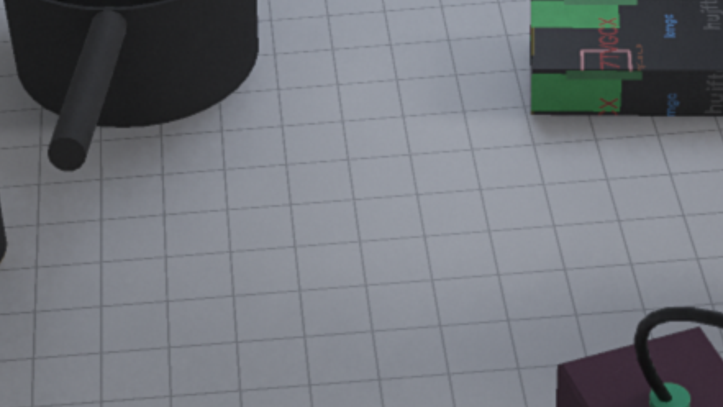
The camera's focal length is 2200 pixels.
From the camera's point of view, is the box at [666, 56] more than 3 feet away? Format: JSON
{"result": true}
How far is it from the box at [666, 56] over to the spot at [130, 9]? [feet] Format: JSON
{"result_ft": 1.1}
distance from camera to the spot at [190, 69]? [feet] Format: JSON
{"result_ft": 4.6}
Estimate the distance from the camera to the spot at [130, 9]. [feet] Format: JSON
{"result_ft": 4.4}
